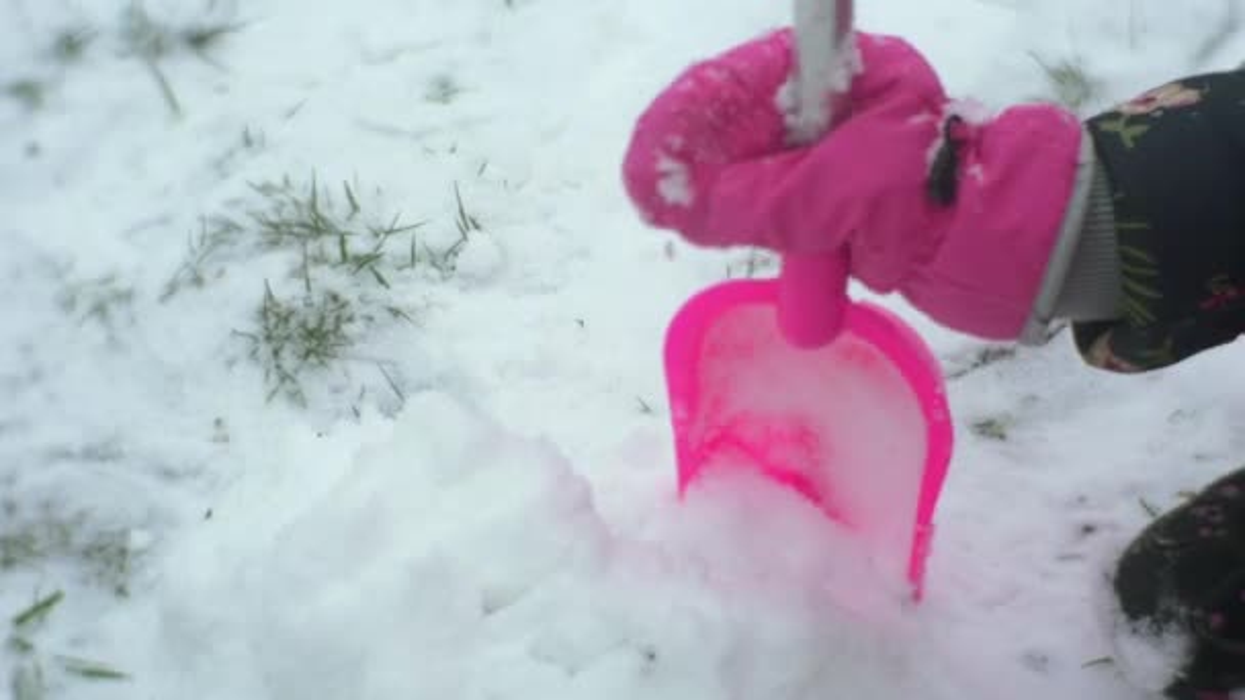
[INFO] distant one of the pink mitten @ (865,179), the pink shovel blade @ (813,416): The pink shovel blade
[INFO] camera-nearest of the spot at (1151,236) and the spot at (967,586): The spot at (1151,236)
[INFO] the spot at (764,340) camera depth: 0.694 meters
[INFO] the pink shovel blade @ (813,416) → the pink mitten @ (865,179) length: 0.169 meters
